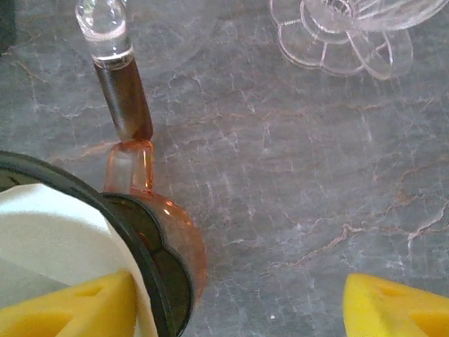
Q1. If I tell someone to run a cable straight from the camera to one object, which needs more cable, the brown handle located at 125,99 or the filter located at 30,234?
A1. The brown handle.

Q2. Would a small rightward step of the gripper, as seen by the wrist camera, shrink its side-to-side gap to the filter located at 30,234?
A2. No.

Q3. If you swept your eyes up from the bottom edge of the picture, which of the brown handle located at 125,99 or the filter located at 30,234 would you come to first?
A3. The filter.

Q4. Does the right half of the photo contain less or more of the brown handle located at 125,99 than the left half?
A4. Less.

